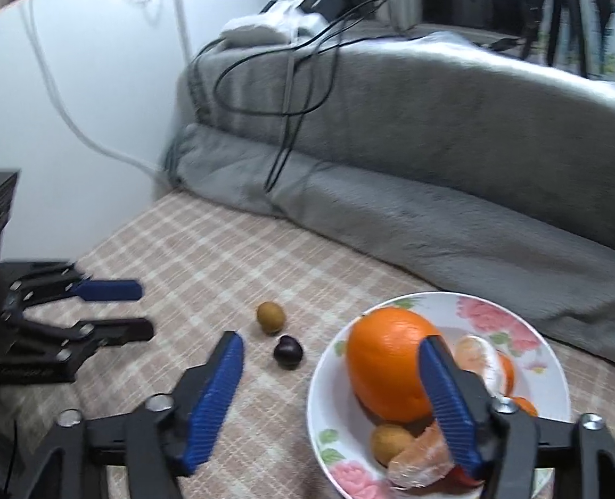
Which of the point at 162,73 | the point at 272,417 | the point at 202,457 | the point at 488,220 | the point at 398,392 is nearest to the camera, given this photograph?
the point at 202,457

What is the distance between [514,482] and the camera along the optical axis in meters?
0.042

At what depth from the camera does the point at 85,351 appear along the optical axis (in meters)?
0.155

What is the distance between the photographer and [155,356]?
0.264 metres

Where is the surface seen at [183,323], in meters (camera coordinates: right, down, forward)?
(-0.119, 0.071, 0.295)

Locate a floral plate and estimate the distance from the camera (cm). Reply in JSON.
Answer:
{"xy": [326, 425], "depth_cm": 18.2}

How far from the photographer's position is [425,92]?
252 mm

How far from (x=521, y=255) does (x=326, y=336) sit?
0.182 meters

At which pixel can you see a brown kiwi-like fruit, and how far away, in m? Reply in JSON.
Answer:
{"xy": [270, 316], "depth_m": 0.269}

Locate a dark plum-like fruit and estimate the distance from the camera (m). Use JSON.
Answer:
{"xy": [288, 351], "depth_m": 0.242}

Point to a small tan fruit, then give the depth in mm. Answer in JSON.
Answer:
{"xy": [391, 443], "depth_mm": 163}

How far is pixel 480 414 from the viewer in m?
0.066

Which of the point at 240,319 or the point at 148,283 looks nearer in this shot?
the point at 240,319

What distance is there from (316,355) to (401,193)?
0.545 feet

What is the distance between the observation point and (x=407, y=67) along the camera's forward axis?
9.82 inches

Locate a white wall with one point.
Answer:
(33, 106)

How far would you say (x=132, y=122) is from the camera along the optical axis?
0.432 metres

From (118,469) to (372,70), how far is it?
0.408 metres

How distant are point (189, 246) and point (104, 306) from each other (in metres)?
0.129

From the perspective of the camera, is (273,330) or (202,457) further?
(273,330)

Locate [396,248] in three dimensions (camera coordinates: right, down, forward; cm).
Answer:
(8.5, -0.1, 30.3)

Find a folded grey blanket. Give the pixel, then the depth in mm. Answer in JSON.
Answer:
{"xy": [458, 196], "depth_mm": 273}

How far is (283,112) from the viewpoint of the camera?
377 millimetres
